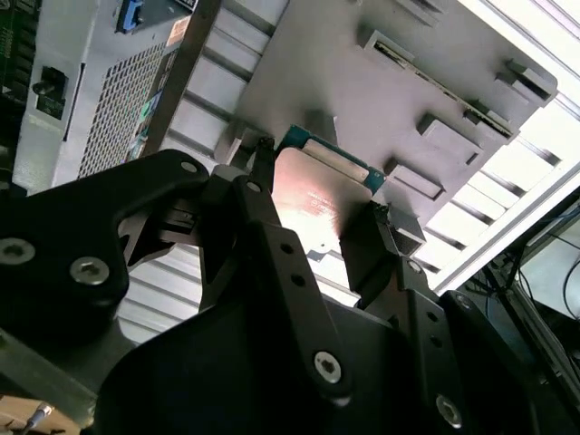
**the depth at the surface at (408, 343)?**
About 8.2 cm.

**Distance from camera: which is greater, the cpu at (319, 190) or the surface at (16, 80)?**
The surface at (16, 80).

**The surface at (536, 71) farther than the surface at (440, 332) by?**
About 18.6 cm.

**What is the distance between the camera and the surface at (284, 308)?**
About 6.9 cm.

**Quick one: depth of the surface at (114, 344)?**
About 6.4 cm.

